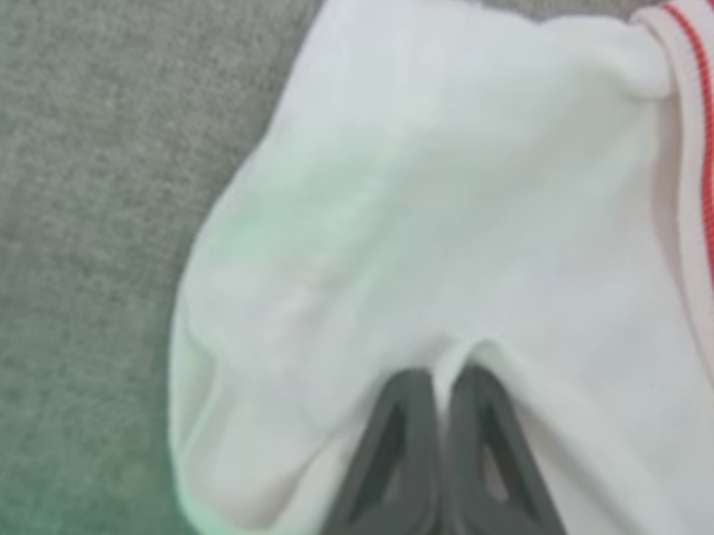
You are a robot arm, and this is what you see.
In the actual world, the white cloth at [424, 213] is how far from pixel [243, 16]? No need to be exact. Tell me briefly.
4 cm or so.
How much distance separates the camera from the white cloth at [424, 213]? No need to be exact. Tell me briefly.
Roughly 11 cm from the viewpoint.
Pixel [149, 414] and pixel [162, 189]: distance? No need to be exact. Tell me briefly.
~3 cm
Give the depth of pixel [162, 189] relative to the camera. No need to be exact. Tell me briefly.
Depth: 11 cm.
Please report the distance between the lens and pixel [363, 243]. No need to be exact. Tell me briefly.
The depth is 11 cm.
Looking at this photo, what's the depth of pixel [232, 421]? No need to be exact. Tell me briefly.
Somewhere near 10 cm.
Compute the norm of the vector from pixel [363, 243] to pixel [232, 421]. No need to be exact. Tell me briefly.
~3 cm
